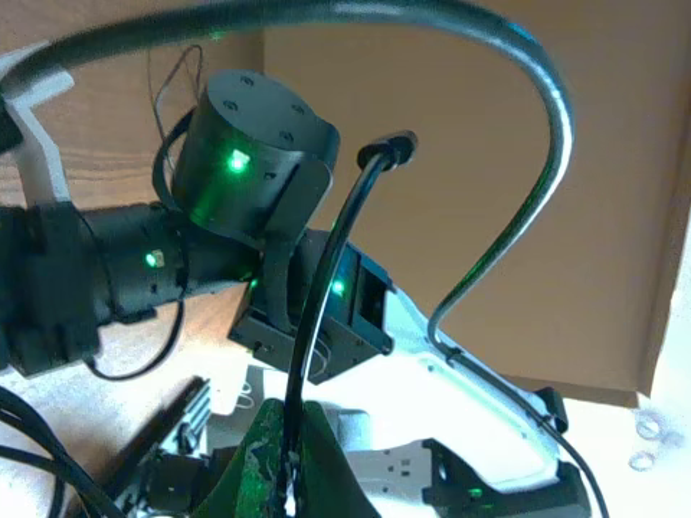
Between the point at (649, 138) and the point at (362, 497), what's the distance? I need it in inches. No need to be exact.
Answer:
39in.
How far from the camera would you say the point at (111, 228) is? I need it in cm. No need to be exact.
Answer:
21cm.
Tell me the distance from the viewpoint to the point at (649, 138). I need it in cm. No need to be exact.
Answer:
86cm.
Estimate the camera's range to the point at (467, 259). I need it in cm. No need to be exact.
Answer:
94cm.
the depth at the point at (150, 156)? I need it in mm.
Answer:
517mm.
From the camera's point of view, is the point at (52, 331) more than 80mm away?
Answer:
Yes.
